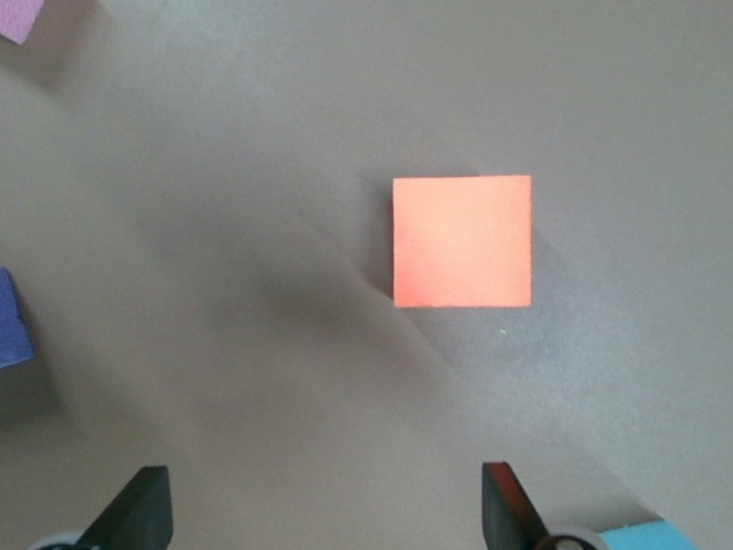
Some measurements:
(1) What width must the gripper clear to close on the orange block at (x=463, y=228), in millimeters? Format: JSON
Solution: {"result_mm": 61}
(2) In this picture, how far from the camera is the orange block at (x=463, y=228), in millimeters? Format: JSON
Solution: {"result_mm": 239}
